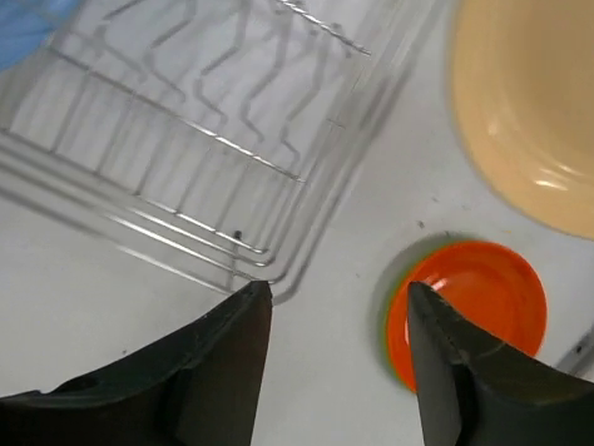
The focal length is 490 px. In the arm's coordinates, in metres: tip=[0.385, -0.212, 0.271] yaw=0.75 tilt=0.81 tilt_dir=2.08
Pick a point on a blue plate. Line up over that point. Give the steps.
Blue plate: pixel (6, 5)
Where the gripper would land: (271, 223)
Gap right in the picture ≈ -0.166 m
Gap up in the picture ≈ 0.146 m
Picture right, in the arm's axes = (cos(yaw), sin(yaw)) = (cos(0.75), sin(0.75)) = (0.732, 0.682)
Picture up, in the arm's axes = (-sin(yaw), cos(yaw)) = (-0.682, 0.732)
Move = gap right × picture right + gap up × picture up = -0.166 × (0.732, 0.682) + 0.146 × (-0.682, 0.732) = (-0.221, -0.006) m
Target = tip + move = (0.385, -0.212) + (-0.221, -0.006) = (0.164, -0.218) m
Length of the move = √((-0.221)² + (-0.006)²) = 0.221 m
Lined up to begin with (within 0.02 m)? 0.221 ≥ 0.02, so no
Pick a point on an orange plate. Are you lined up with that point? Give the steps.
Orange plate: pixel (494, 287)
Where the gripper would land: (271, 223)
Gap right in the picture ≈ 0.198 m
Gap up in the picture ≈ -0.064 m
Picture right, in the arm's axes = (cos(yaw), sin(yaw)) = (cos(0.75), sin(0.75)) = (0.732, 0.682)
Picture up, in the arm's axes = (-sin(yaw), cos(yaw)) = (-0.682, 0.732)
Move = gap right × picture right + gap up × picture up = 0.198 × (0.732, 0.682) + (-0.064) × (-0.682, 0.732) = (0.189, 0.088) m
Target = tip + move = (0.385, -0.212) + (0.189, 0.088) = (0.574, -0.124) m
Length of the move = √(0.189² + 0.088²) = 0.208 m
Lined up (within 0.02 m)? 0.208 ≥ 0.02, so no
